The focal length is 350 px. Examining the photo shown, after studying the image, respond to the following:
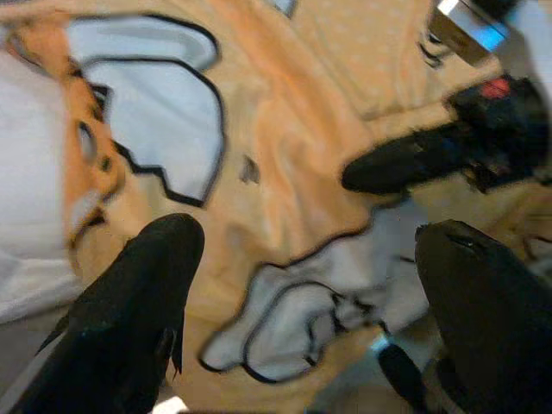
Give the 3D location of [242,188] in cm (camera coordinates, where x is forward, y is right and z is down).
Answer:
(26.1, -2.7, -1.4)

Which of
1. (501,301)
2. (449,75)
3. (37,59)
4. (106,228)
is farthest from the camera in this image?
(449,75)

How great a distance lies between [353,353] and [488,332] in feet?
1.105

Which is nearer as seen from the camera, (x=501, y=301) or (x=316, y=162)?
(x=501, y=301)

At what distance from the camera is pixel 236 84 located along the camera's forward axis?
0.951 ft

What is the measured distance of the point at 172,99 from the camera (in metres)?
0.255

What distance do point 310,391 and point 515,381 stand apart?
13.36 inches

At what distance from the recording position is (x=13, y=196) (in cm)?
27.3

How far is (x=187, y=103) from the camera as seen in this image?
0.855 ft

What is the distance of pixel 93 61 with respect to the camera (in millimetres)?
243

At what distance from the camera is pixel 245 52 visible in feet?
1.034

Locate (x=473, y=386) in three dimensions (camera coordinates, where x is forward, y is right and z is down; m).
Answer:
(0.071, 0.040, 0.037)

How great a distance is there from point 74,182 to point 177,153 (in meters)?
0.080

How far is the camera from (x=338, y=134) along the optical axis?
0.944ft

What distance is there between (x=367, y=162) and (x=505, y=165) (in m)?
0.069

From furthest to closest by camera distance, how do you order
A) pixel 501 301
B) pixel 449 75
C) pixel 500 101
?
1. pixel 449 75
2. pixel 500 101
3. pixel 501 301

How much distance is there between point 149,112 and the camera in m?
0.246

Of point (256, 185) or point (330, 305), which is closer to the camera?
point (256, 185)

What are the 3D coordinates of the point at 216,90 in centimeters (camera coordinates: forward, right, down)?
(27.7, -5.0, -9.3)

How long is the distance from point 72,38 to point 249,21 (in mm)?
161

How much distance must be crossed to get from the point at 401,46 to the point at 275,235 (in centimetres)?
23.5

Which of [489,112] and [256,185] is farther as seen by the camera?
[256,185]

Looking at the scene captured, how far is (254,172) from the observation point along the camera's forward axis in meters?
0.266
